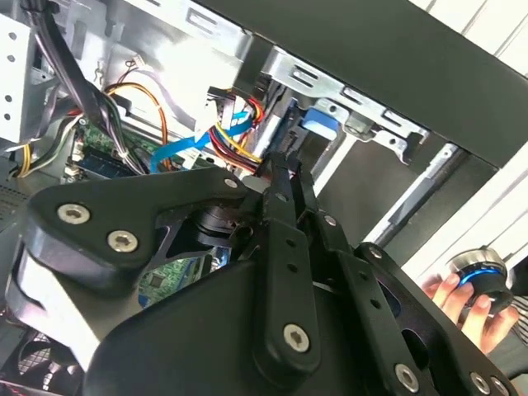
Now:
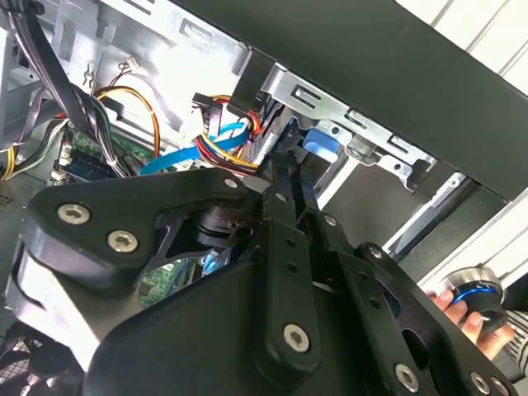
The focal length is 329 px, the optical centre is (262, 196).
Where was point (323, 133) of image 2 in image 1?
[322, 112]
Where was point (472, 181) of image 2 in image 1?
[463, 151]
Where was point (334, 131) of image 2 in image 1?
[332, 110]
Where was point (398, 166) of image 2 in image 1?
[394, 140]
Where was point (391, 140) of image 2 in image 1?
[385, 115]
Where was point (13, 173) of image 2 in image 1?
[29, 171]
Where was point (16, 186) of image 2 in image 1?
[32, 183]
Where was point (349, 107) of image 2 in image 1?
[344, 85]
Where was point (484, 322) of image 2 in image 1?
[492, 303]
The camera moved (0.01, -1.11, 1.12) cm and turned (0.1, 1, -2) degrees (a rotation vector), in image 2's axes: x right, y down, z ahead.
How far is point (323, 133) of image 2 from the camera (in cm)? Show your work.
In image 1: (322, 112)
Lens distortion: small
Without the rotation = (322, 112) rotated by (-0.1, -1, 2) degrees = (319, 115)
Disparity in y = 115 − 133 = -18 px
Pixels from centre = 115 − 196 = -81 px
Depth = (focal length × move down − pixels from centre × move ahead) ÷ disparity = (329 × (-1.11) − (-81) × 1.12) ÷ (-18) = (-365.19 − (-90.72)) ÷ (-18) = -274.47 ÷ (-18) = 15.2 cm
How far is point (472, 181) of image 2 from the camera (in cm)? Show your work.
In image 1: (463, 151)
Lens distortion: small
Without the rotation = (463, 151) rotated by (-0.1, -1, 2) degrees = (457, 159)
Disparity in y = 159 − 181 = -22 px
Pixels from centre = 159 − 196 = -37 px
Depth = (focal length × move down − pixels from centre × move ahead) ÷ disparity = (329 × (-1.11) − (-37) × 1.12) ÷ (-22) = (-365.19 − (-41.44)) ÷ (-22) = -323.75 ÷ (-22) = 14.7 cm
